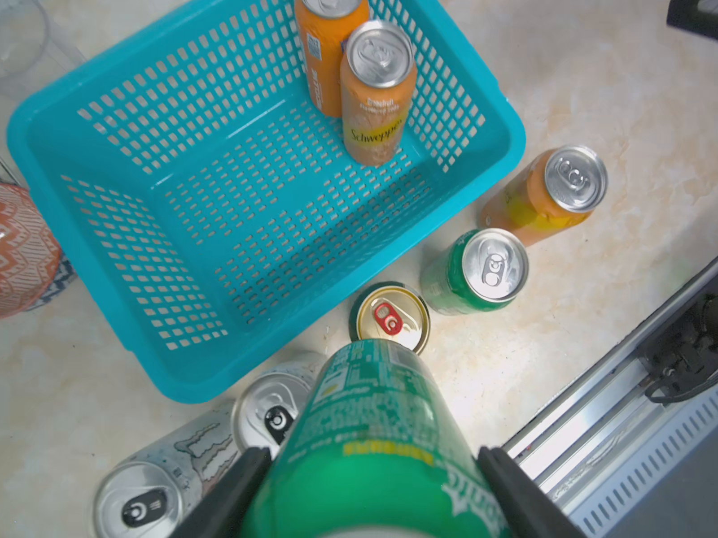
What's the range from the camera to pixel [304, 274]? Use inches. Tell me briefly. Somewhere near 13.1 inches.
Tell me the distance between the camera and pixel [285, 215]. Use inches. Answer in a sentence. I'd say 13.5 inches.
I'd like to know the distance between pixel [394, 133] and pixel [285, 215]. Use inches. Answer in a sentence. I'd say 5.6 inches.
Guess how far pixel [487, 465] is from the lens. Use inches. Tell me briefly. Roughly 3.1 inches from the viewpoint.
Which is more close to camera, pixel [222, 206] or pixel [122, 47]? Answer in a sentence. The closer one is pixel [122, 47].
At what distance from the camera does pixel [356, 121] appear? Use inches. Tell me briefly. Estimated at 11.1 inches.
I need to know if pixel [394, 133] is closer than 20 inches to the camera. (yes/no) Yes.
